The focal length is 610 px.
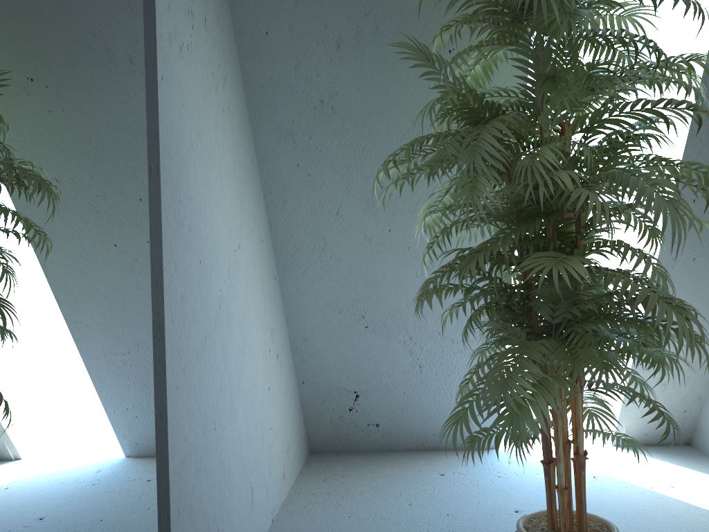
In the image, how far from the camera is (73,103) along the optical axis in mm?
1161

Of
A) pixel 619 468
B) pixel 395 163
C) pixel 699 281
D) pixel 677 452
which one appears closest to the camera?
pixel 395 163

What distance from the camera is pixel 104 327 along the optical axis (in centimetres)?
125

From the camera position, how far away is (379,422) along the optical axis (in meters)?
3.55

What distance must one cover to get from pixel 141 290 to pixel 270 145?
1295 millimetres

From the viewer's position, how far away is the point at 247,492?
2236 millimetres

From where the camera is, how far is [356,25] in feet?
7.56

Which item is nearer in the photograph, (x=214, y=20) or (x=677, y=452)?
(x=214, y=20)

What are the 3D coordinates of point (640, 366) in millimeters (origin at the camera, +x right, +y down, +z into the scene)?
(1506, 530, 3231)

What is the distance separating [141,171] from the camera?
1.46 m

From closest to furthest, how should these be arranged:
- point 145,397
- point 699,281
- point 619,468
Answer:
point 145,397 < point 699,281 < point 619,468

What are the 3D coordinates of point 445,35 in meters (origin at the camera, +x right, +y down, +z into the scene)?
(0.29, -0.73, 1.95)

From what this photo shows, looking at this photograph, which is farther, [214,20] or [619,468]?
[619,468]

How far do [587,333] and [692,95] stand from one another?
1.38 m

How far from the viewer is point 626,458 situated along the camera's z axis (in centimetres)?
334

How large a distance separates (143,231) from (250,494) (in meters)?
1.24

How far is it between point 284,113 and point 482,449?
1514 millimetres

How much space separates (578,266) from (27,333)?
1.12 meters

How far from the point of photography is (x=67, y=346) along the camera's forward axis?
1105 millimetres

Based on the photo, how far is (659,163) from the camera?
1.75m

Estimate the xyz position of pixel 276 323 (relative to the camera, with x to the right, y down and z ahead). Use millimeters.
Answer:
(-367, 273, 2894)

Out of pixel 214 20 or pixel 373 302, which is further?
pixel 373 302

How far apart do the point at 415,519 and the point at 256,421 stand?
0.80 metres
